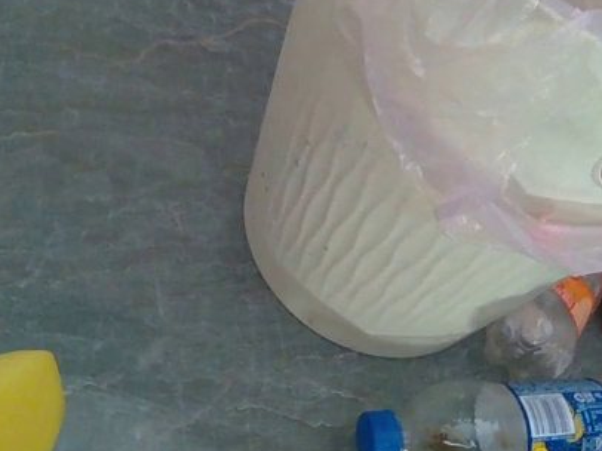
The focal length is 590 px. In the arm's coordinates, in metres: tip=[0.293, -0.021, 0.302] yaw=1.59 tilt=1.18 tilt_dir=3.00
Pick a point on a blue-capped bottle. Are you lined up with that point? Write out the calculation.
Blue-capped bottle: pixel (507, 433)
Spot straight below the gripper: below the picture
Gap right in the picture ≈ 0.195 m
Gap up in the picture ≈ 0.063 m
Picture right, in the arm's axes = (cos(yaw), sin(yaw)) = (cos(1.59), sin(1.59)) = (-0.019, 1.000)
Picture up, in the arm's axes = (-sin(yaw), cos(yaw)) = (-1.000, -0.019)
Move = gap right · picture right + gap up · picture up = 0.195 · (-0.019, 1.000) + 0.063 · (-1.000, -0.019) = (-0.067, 0.194) m
New position = tip + move = (0.293, -0.021) + (-0.067, 0.194) = (0.226, 0.173) m
Distance to move = √((-0.067)² + 0.194²) = 0.205 m
Lined up (within 0.02 m)? 0.205 ≥ 0.02, so no
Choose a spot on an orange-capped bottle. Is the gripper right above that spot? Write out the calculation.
Orange-capped bottle: pixel (544, 327)
Spot straight below the gripper: below the picture
Gap right in the picture ≈ 0.242 m
Gap up in the picture ≈ 0.138 m
Picture right, in the arm's axes = (cos(yaw), sin(yaw)) = (cos(1.59), sin(1.59)) = (-0.019, 1.000)
Picture up, in the arm's axes = (-sin(yaw), cos(yaw)) = (-1.000, -0.019)
Move = gap right · picture right + gap up · picture up = 0.242 · (-0.019, 1.000) + 0.138 · (-1.000, -0.019) = (-0.143, 0.239) m
New position = tip + move = (0.293, -0.021) + (-0.143, 0.239) = (0.150, 0.218) m
Distance to move = √((-0.143)² + 0.239²) = 0.279 m
Lined up (within 0.02 m)? 0.279 ≥ 0.02, so no
